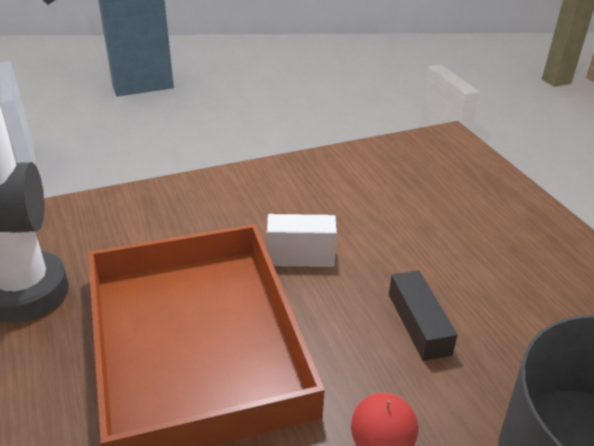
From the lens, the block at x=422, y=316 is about 28.9 inches away.
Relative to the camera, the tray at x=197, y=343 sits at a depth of 29.0 inches.
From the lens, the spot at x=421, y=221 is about 37.0 inches away.
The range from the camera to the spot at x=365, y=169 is 41.4 inches.
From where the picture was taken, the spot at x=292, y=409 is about 25.1 inches away.
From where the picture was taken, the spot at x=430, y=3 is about 155.1 inches away.
